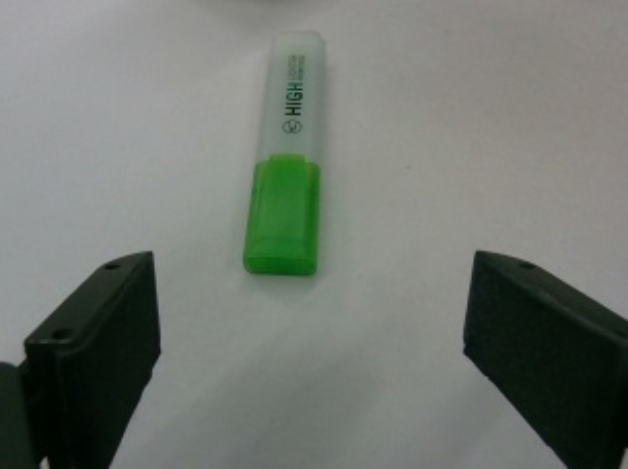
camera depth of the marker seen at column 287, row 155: 170 mm
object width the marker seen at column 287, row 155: 24 mm
